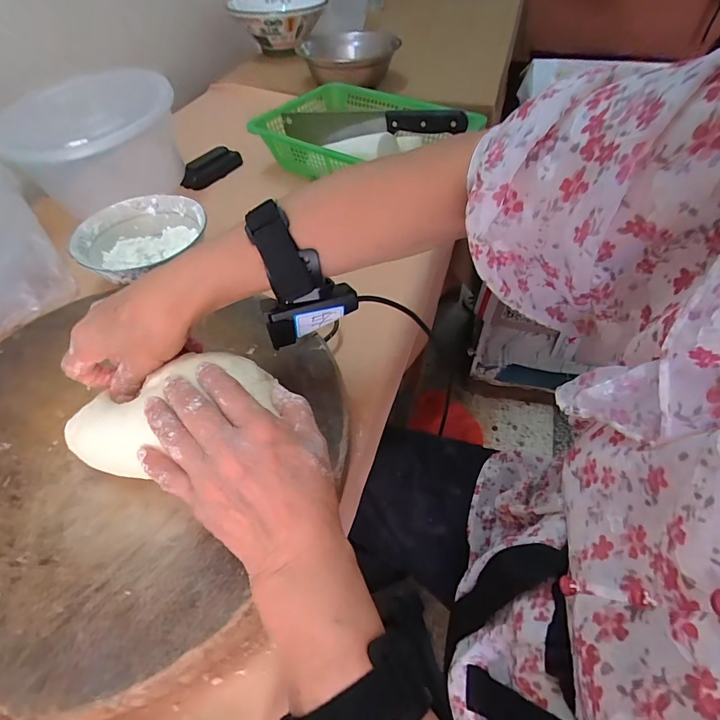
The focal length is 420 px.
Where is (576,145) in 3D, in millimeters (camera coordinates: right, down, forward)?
(108, -107, 210)

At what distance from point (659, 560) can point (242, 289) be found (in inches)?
10.73

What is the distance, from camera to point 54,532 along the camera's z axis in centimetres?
28.8

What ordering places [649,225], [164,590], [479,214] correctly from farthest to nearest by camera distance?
[164,590]
[479,214]
[649,225]

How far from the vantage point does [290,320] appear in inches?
12.65

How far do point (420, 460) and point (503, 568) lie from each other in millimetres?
175

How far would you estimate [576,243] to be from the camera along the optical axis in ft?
0.721

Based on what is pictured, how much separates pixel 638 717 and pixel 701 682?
0.028 metres

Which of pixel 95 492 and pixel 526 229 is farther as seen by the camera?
pixel 95 492

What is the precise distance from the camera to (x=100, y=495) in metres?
0.302

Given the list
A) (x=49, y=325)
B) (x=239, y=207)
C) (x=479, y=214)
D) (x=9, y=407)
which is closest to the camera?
(x=479, y=214)

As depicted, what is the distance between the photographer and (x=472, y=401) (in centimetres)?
124.2

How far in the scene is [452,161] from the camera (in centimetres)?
26.9

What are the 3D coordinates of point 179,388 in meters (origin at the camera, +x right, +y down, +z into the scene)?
(-0.115, 0.018, 0.270)

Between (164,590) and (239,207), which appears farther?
(239,207)

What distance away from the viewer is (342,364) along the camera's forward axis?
1.492 feet

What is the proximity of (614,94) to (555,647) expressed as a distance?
0.309 metres

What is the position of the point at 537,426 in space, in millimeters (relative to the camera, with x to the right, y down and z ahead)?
(498, 186, 1189)

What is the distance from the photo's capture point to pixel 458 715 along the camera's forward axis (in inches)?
14.38

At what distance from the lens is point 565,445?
3.759ft

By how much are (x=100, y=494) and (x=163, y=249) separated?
1.101 ft

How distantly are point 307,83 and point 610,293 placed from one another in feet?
3.149

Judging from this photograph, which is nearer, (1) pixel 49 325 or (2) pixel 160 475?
(2) pixel 160 475
